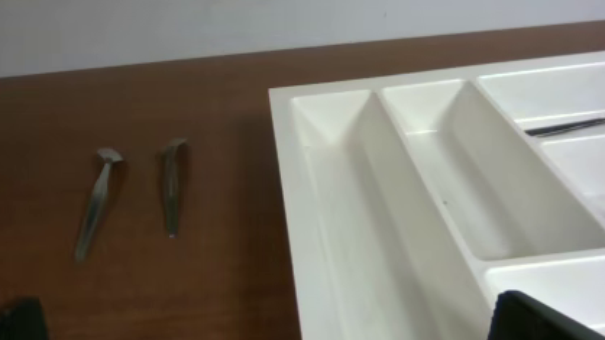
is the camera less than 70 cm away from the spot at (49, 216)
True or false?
true

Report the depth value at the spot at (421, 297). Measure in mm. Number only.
303

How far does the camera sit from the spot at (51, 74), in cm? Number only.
59.0

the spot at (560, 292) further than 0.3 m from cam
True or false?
false

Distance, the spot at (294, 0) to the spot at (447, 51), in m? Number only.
0.195

